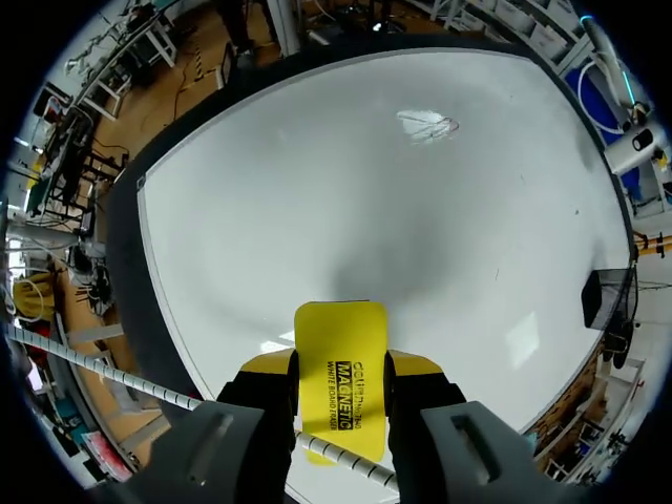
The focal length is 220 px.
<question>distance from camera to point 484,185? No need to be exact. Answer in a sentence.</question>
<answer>It's 0.19 metres away.</answer>
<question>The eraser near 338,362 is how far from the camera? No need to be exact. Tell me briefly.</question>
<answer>About 0.10 metres.</answer>
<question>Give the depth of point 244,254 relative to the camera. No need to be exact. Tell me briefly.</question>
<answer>Around 0.19 metres.</answer>
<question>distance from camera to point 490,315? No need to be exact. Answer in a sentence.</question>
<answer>That's 0.18 metres.</answer>
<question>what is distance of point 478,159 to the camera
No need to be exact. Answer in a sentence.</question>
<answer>Its depth is about 0.19 metres.</answer>
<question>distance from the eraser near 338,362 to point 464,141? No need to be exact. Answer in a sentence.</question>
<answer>I'd say 0.25 metres.</answer>
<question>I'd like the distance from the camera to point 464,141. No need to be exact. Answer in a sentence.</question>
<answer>It's about 0.19 metres away.</answer>
